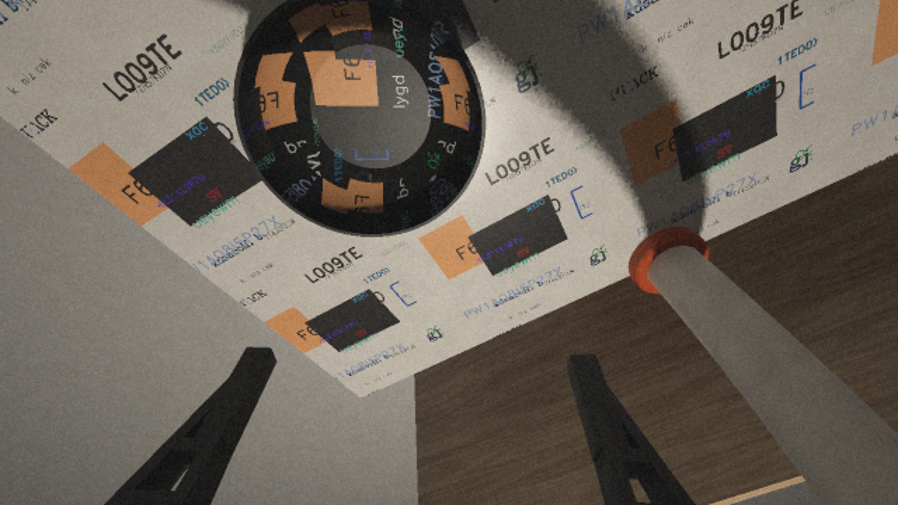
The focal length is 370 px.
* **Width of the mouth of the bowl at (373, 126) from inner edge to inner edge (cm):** 17.3
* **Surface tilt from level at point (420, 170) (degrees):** 46
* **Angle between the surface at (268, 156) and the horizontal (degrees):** 76
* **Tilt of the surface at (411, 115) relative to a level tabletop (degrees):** 0
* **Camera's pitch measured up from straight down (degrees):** 35
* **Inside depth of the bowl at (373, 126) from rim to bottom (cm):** 6.5
